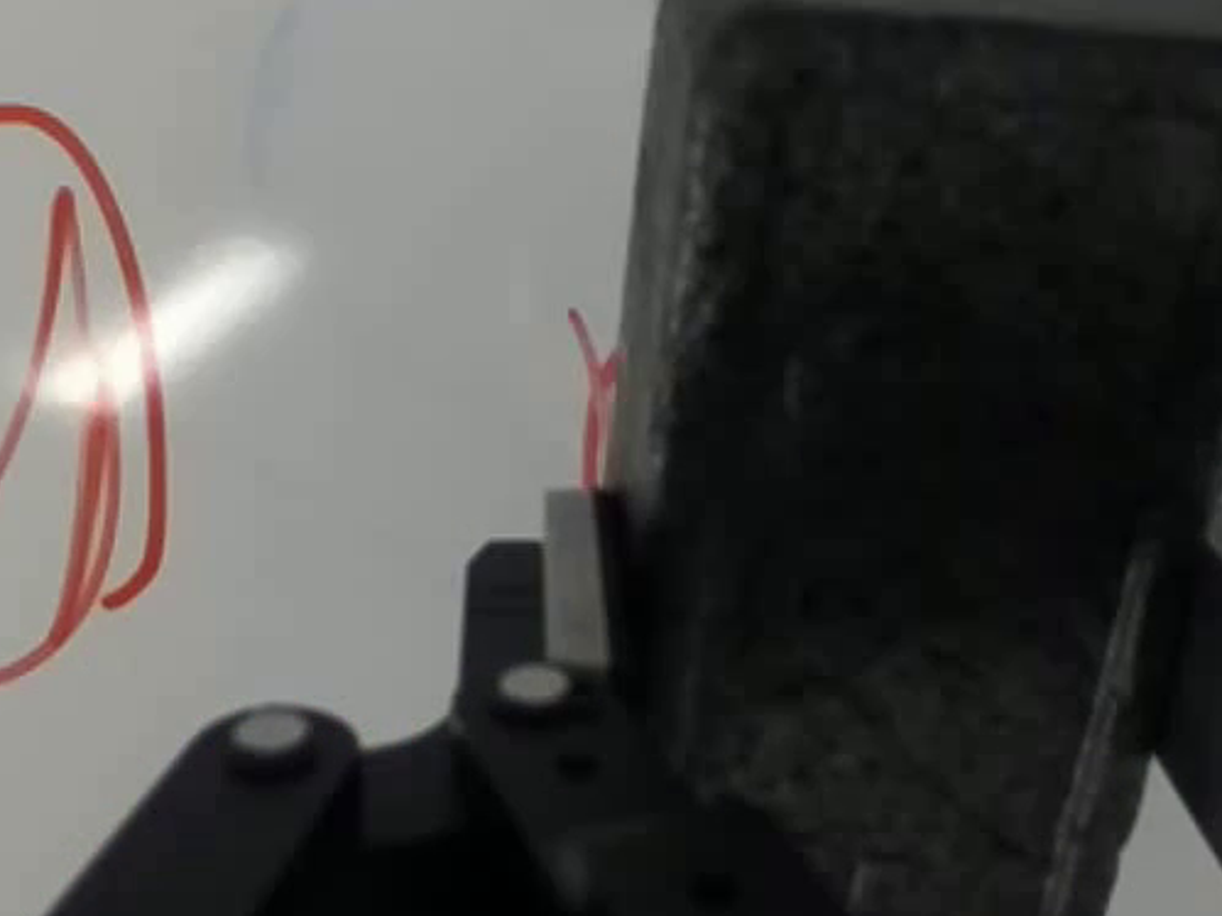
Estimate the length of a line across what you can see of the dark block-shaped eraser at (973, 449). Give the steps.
True size ≈ 5.2 cm
Edges: (620, 397), (1221, 486)
Apparent size = √((1221 − 620)² + (486 − 397)²) = 608 px
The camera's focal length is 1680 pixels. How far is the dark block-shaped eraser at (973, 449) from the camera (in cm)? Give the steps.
Distance = focal length × true size / apparent size = 1680 × 5.2 / 608 = 14.4 cm
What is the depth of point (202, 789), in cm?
11.2
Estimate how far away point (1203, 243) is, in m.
0.136
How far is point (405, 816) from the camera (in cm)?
11.8
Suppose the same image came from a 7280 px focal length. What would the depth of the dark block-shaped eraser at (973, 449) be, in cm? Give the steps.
Distance = focal length × true size / apparent size = 7280 × 5.2 / 608 = 62.3 cm
